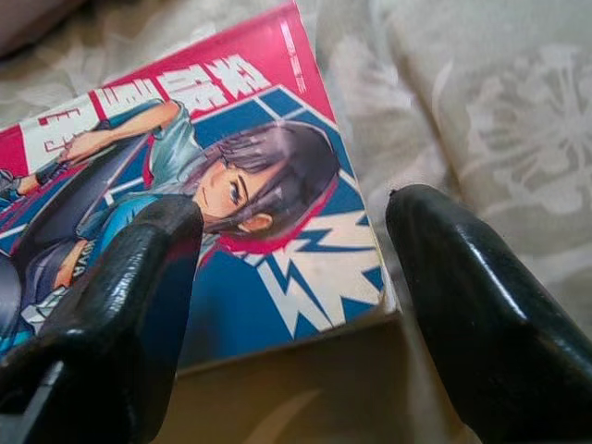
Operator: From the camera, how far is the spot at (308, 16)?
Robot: about 169 millimetres
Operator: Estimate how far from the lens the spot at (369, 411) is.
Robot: about 90 millimetres
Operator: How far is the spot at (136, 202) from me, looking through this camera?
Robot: about 139 millimetres
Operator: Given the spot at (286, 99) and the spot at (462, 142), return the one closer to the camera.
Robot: the spot at (462, 142)
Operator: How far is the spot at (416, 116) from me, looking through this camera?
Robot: about 123 millimetres
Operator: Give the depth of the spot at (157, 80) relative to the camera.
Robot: about 175 millimetres
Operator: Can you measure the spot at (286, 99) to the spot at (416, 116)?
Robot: about 48 millimetres
